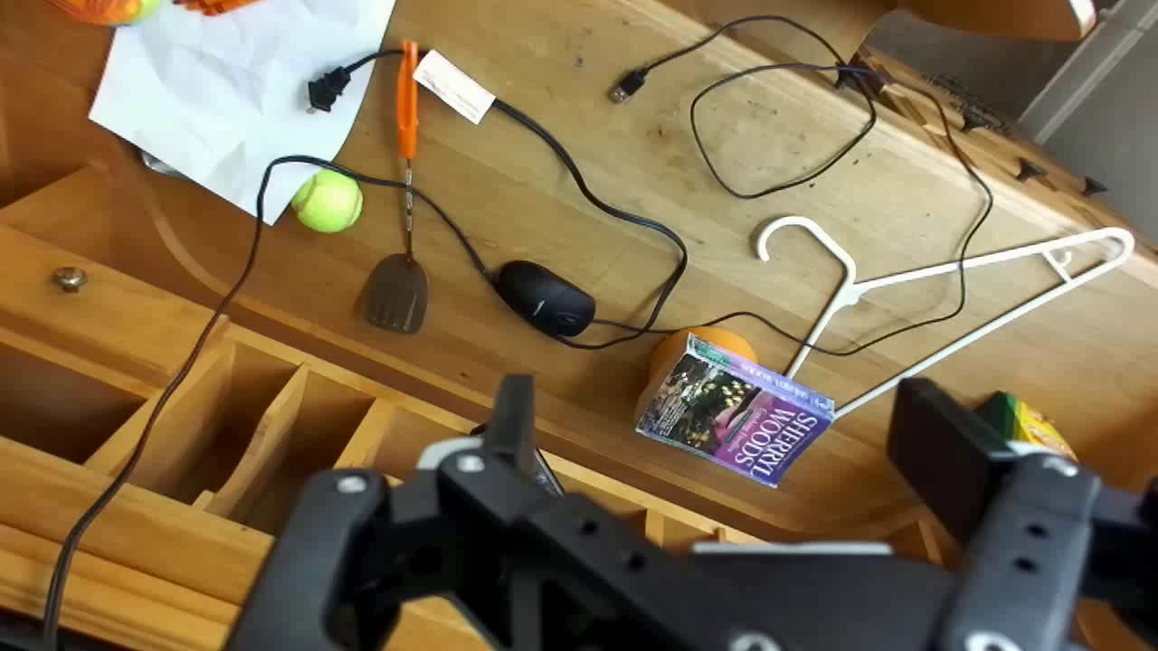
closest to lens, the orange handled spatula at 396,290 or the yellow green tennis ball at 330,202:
yellow green tennis ball
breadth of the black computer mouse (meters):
0.06
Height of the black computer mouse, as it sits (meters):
0.03
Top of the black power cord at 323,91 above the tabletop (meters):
0.02
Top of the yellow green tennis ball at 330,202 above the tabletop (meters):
0.06
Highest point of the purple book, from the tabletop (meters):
0.09
